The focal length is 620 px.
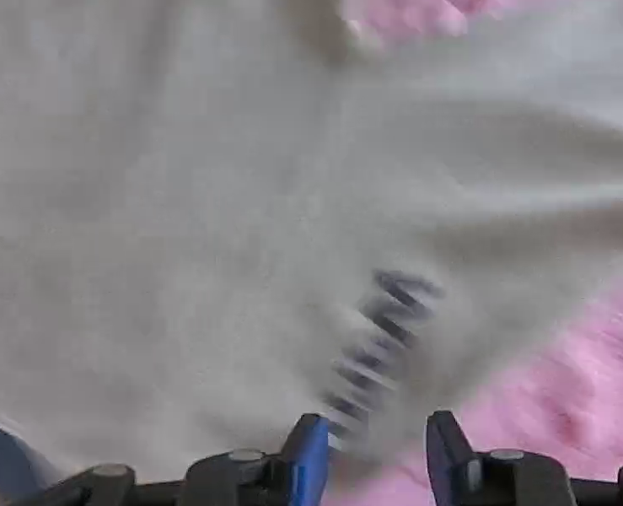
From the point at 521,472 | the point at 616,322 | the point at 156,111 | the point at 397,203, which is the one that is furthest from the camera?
the point at 156,111

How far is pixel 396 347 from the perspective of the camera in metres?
0.193

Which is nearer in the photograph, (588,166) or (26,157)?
(588,166)

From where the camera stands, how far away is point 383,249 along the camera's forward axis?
21.3 cm

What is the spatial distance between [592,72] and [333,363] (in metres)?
0.170

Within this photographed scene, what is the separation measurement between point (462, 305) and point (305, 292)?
0.052m

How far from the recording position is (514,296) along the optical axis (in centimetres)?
19.4

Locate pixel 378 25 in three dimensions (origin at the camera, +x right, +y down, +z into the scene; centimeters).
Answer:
(3.0, -10.9, 28.6)

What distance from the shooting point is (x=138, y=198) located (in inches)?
10.10

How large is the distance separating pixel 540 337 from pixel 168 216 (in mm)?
147

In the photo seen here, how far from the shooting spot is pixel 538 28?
0.882 ft

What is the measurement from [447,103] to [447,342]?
0.352 feet

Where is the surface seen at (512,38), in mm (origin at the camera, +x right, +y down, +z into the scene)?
(90, -100, 268)

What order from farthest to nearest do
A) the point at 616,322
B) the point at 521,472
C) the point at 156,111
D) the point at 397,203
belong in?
the point at 156,111 > the point at 397,203 > the point at 616,322 > the point at 521,472

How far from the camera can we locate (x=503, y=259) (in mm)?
201

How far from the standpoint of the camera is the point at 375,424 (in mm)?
181

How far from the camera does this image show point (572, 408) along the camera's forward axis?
0.565 ft

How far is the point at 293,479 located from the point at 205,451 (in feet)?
0.327

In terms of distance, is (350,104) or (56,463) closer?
(56,463)

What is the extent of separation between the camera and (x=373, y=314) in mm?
201

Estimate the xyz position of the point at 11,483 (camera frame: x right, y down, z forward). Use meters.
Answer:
(-0.109, 0.080, 0.196)

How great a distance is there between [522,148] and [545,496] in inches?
6.80

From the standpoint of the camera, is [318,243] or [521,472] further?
[318,243]
